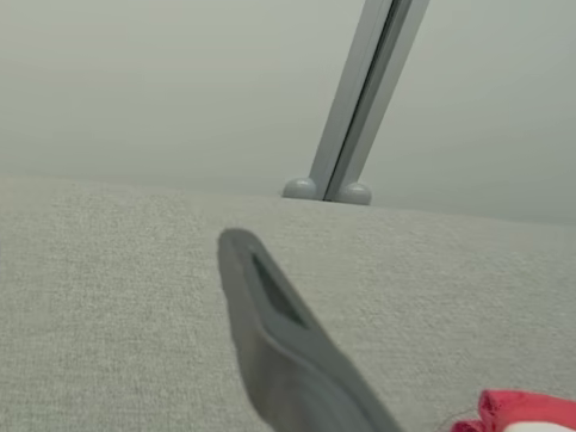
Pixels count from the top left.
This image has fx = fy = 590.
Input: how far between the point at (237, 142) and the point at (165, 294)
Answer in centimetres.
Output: about 42.8 cm
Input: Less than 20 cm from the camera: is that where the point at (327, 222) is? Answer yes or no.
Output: no
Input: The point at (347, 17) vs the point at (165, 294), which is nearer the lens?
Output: the point at (165, 294)
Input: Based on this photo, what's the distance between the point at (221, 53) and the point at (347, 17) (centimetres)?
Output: about 13.8 cm
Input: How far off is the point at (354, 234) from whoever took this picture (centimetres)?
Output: about 40.3 cm
